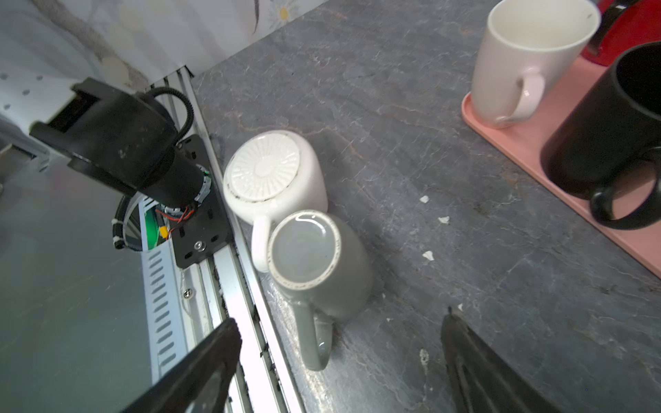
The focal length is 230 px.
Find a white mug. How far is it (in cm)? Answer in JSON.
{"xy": [538, 33], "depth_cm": 23.3}
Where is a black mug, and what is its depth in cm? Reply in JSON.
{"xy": [607, 138], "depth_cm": 18.2}
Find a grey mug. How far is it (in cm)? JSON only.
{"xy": [320, 268], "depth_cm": 15.1}
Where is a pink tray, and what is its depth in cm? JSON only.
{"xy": [520, 141], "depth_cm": 26.9}
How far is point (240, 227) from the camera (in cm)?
29.4
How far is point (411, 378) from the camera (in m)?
0.20
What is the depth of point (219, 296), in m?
0.26
